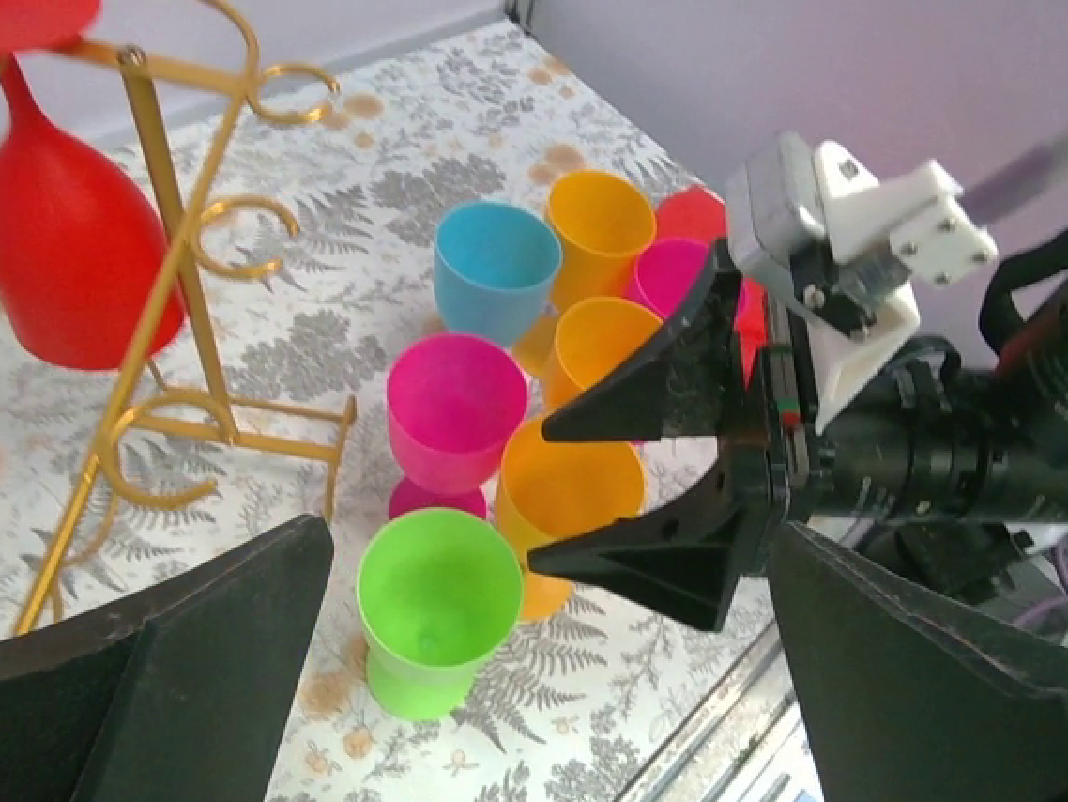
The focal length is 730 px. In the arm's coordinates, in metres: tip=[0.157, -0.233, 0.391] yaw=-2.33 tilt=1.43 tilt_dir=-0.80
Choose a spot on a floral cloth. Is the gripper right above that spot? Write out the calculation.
Floral cloth: pixel (475, 797)
Spot straight below the gripper: (410, 779)
Error right in the picture ≈ 0.043 m
Error up in the picture ≈ -0.010 m
Picture right, in the arm's axes = (cos(yaw), sin(yaw)) = (cos(-2.33), sin(-2.33)) = (-0.688, -0.725)
Picture up, in the arm's axes = (-sin(yaw), cos(yaw)) = (0.725, -0.688)
Move = error right × picture right + error up × picture up = 0.043 × (-0.688, -0.725) + (-0.010) × (0.725, -0.688) = (-0.037, -0.024) m
Goal = tip + move = (0.157, -0.233) + (-0.037, -0.024) = (0.120, -0.257) m
Length of the move = √((-0.037)² + (-0.024)²) = 0.044 m
Lined up (within 0.02 m)? 0.044 ≥ 0.02, so no
